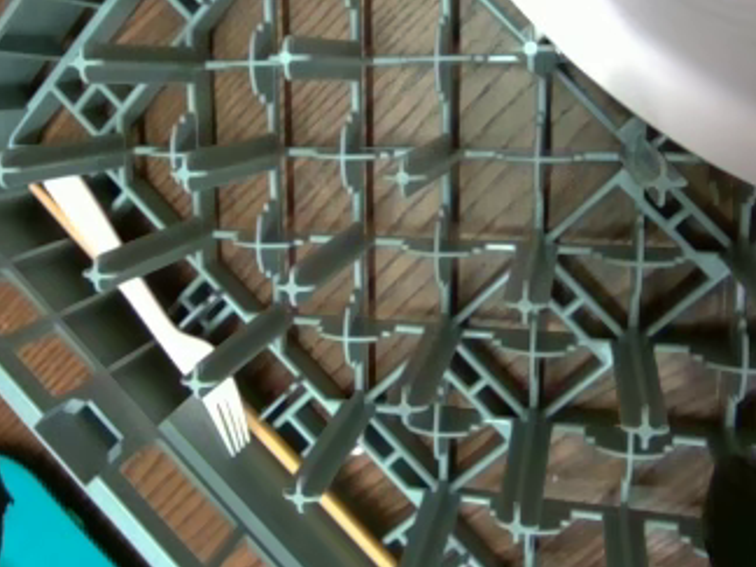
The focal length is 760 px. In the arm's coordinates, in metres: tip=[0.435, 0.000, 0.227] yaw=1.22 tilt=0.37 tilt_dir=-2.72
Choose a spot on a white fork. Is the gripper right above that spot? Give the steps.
White fork: at (164, 330)
Where the gripper would land: (502, 205)
Gap right in the image ≈ -0.142 m
Gap up in the image ≈ -0.057 m
Image right, in the arm's axes = (cos(yaw), sin(yaw)) = (cos(1.22), sin(1.22)) = (0.344, 0.939)
Image up, in the arm's axes = (-sin(yaw), cos(yaw)) = (-0.939, 0.344)
Move = gap right * image right + gap up * image up = -0.142 * (0.344, 0.939) + (-0.057) * (-0.939, 0.344) = (0.005, -0.153) m
New position = tip + move = (0.435, 0.000) + (0.005, -0.153) = (0.440, -0.153) m
Length of the move = sqrt(0.005^2 + (-0.153)^2) = 0.153 m
Lined up (within 0.02 m)? 0.153 >= 0.02, so no
